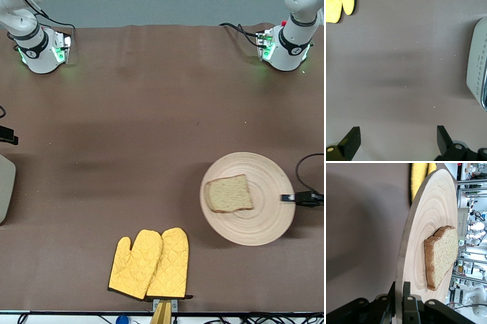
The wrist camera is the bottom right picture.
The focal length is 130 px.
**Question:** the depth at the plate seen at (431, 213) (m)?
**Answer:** 0.221 m

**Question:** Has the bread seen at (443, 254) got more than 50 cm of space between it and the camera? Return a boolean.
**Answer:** false

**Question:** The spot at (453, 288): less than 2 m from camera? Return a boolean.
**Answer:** true

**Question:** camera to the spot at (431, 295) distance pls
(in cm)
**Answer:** 27.3 cm

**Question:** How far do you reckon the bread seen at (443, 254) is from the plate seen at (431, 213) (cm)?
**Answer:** 8.7 cm

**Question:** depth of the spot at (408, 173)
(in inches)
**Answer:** 16.2 in

